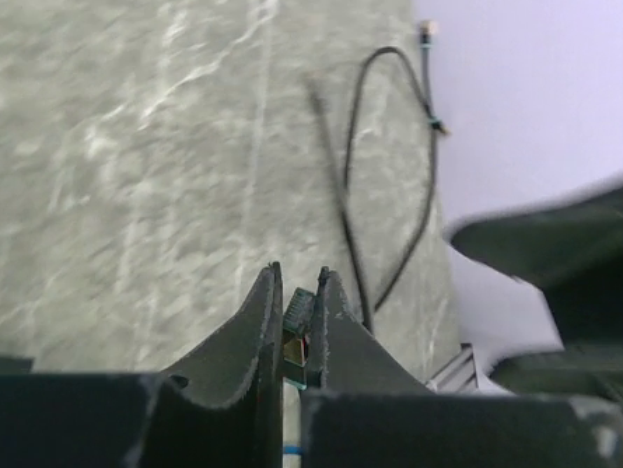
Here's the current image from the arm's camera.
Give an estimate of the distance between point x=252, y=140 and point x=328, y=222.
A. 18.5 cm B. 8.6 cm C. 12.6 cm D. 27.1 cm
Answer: C
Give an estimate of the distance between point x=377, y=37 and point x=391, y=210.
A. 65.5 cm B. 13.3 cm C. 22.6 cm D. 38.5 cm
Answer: C
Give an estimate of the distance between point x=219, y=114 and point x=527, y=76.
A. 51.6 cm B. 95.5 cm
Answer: A
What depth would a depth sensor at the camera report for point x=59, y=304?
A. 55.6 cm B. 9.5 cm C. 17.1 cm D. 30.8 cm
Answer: D
